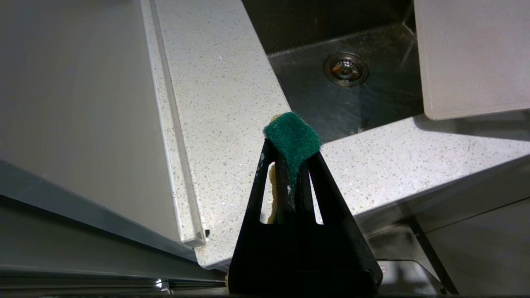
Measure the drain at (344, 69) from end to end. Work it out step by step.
Actual span ~ 11.5 cm
Opposite edges: (324, 69), (367, 69)
Apparent span = 367 - 324 = 43 px
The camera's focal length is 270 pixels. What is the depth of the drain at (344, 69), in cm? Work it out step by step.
Depth = focal length * actual span / apparent span = 270 * 11.5 / 43 = 72.2 cm
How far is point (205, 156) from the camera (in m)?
0.350
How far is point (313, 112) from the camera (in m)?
0.652
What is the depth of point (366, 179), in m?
0.325
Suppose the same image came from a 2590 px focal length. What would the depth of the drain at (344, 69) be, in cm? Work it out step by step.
Depth = focal length * actual span / apparent span = 2590 * 11.5 / 43 = 692.7 cm
